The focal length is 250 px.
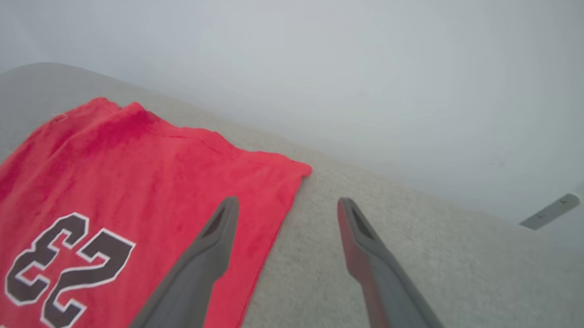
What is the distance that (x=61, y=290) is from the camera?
190 millimetres

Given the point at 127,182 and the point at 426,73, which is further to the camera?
the point at 426,73

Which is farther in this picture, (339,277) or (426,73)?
(426,73)

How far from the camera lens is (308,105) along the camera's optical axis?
42.4 centimetres

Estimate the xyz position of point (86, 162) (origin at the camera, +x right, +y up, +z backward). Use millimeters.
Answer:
(-231, 2, -270)

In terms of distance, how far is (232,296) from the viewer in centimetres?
19.9

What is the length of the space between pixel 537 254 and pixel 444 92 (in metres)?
0.204

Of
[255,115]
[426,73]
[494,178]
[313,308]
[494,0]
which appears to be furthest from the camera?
[255,115]

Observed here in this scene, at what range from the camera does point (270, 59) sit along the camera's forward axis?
38.6 centimetres

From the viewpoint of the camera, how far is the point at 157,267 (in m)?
0.207

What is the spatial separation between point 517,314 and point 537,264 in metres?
0.066

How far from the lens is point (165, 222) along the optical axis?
23.3cm

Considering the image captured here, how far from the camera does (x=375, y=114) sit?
1.275 feet

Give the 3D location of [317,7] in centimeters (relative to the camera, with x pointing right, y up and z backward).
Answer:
(3.1, 19.4, -30.6)

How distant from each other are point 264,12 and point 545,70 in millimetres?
334

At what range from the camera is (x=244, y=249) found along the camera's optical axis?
8.85 inches

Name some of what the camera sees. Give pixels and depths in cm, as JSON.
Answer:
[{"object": "pale wall", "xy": [366, 54], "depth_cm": 32.8}]

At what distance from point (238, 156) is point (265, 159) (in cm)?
3.3
